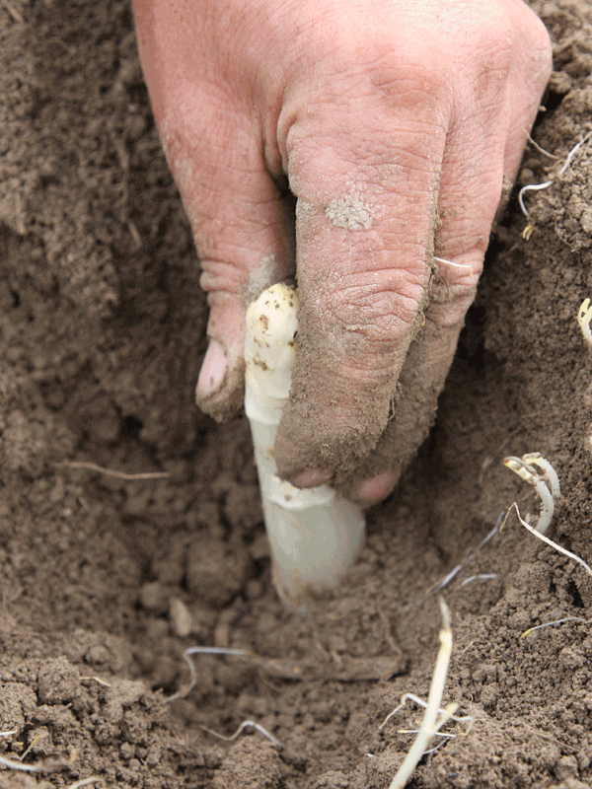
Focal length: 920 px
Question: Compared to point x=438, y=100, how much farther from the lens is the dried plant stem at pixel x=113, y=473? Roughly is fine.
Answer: Relative to the camera, the dried plant stem at pixel x=113, y=473 is deeper than point x=438, y=100 by 3 inches.

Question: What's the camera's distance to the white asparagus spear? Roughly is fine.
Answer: Looking through the camera, the white asparagus spear is about 8 inches away.

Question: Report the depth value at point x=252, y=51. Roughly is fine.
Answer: The estimated depth of point x=252, y=51 from the camera is 7 inches.

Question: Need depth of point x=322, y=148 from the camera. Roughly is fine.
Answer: The distance between the lens and point x=322, y=148 is 7 inches.

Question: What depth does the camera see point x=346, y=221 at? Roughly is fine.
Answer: From the lens, point x=346, y=221 is about 6 inches away.

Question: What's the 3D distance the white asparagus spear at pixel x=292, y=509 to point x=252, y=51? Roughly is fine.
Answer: In the real scene, the white asparagus spear at pixel x=292, y=509 and point x=252, y=51 are separated by 4 inches, point to point.

